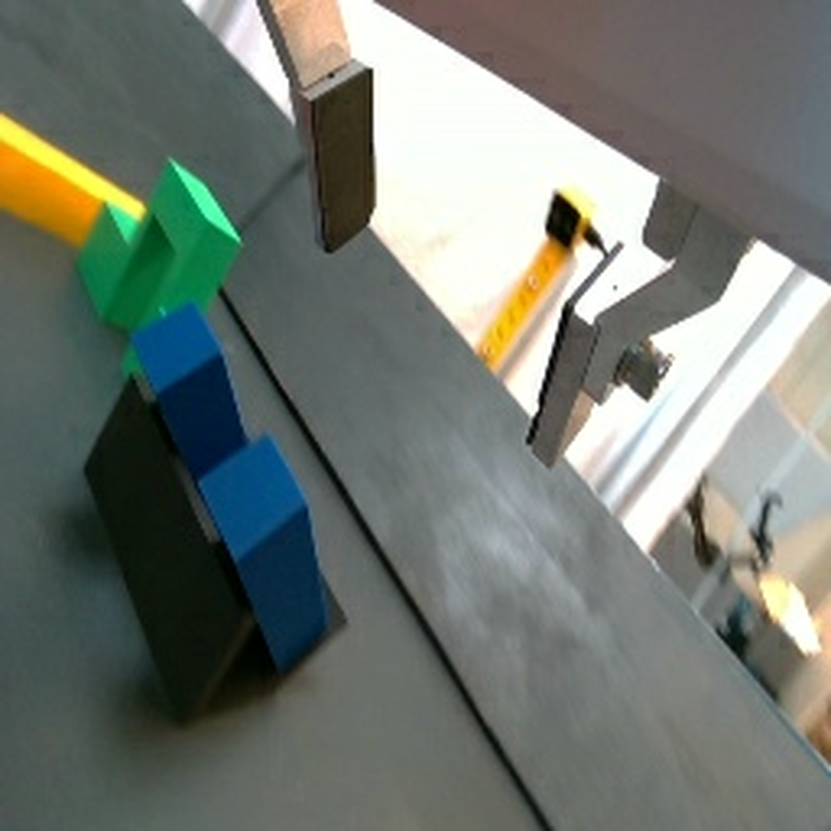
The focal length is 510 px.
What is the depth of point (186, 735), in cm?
20.8
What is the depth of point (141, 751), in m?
0.19
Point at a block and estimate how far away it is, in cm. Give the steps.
Pixel: (258, 508)
Opposite edges: (238, 570), (310, 539)
Apparent size = sqrt((310 - 238)**2 + (570 - 539)**2) = 78 px
Physical size ~ 3.0 cm
Distance from the camera = focal length * physical size / apparent size = 510 * 3.0 / 78 = 19.6 cm
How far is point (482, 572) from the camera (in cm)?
43.6
